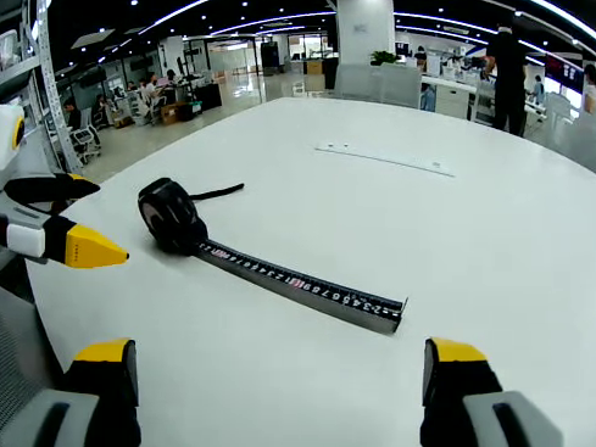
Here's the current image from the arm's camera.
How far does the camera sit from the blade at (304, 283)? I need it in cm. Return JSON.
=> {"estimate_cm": 24.0}
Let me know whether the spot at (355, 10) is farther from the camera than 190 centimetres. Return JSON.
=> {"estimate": true}
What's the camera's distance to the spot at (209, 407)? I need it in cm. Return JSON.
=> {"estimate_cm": 15.2}
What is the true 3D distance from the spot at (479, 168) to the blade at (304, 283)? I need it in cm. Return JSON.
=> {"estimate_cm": 48.2}
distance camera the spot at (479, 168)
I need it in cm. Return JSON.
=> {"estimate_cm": 45.5}
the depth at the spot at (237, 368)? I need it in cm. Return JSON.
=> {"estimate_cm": 18.2}
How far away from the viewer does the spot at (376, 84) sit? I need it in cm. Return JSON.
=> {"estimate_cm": 108.2}
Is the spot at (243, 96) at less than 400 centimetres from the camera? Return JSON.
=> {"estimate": false}
